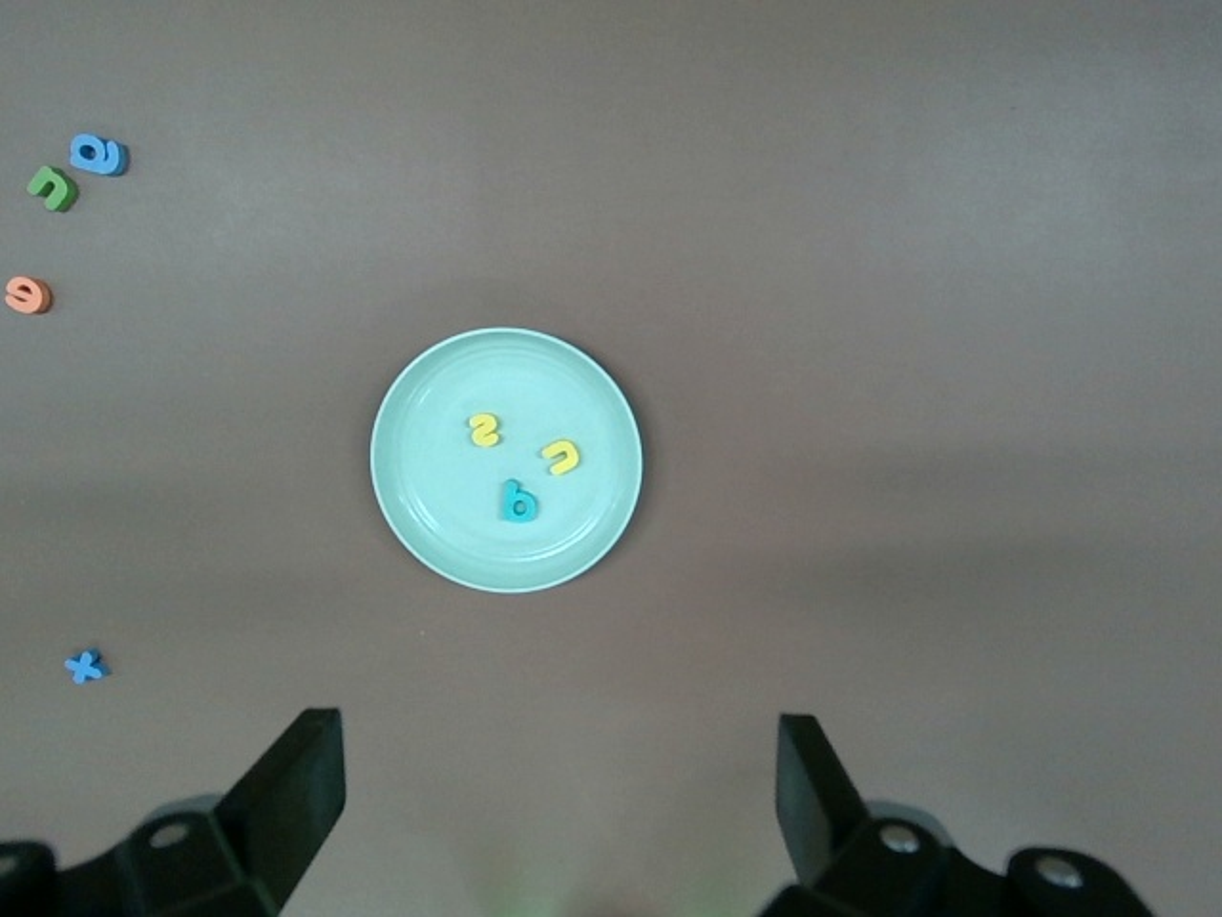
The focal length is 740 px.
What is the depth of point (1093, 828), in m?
0.628
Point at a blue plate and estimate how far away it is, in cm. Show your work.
Location: (468, 488)
Edge pixels: (371, 460), (642, 460)
Span in pixels = 642 - 371 = 271 px
True span ≈ 19.9 cm
Distance = focal length · true span / span in pixels = 740 · 19.9 / 271 = 54.3 cm
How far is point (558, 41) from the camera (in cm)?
50.2
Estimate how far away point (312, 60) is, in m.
0.506
